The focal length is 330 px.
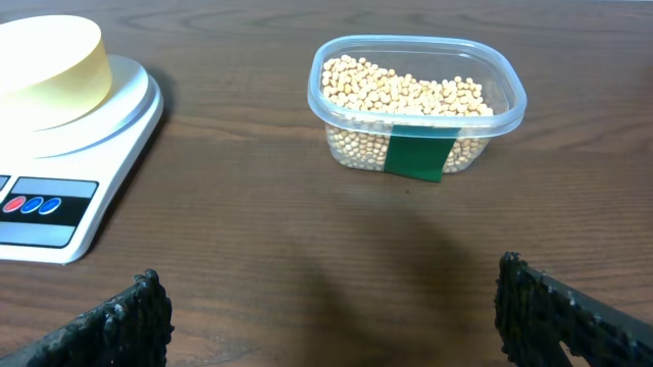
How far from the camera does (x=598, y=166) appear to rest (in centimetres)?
29.0

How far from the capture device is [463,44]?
0.937 ft

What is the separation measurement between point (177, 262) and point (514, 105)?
0.262 meters

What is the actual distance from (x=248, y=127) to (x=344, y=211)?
0.442 feet

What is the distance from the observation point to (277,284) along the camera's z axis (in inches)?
8.77

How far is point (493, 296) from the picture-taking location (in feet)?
0.711

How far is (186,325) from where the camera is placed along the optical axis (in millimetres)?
206

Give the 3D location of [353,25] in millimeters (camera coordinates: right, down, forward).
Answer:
(42, -220, 465)

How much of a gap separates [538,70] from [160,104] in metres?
0.424

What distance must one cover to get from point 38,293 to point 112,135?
0.132 metres

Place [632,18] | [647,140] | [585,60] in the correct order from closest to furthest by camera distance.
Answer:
[647,140]
[585,60]
[632,18]

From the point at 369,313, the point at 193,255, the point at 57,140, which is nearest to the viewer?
the point at 369,313

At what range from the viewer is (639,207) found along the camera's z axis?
0.262 m

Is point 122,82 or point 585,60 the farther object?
point 585,60

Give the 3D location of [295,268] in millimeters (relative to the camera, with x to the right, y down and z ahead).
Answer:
(-20, 60, 230)

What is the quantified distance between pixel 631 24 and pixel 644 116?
0.747 ft

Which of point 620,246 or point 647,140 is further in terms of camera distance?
point 647,140

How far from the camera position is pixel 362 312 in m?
0.211

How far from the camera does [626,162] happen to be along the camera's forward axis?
0.962ft

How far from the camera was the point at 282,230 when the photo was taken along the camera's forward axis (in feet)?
0.821

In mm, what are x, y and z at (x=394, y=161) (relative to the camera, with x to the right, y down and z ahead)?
(56, -16, 264)

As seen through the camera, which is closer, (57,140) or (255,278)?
(255,278)

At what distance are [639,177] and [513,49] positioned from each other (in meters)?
0.219
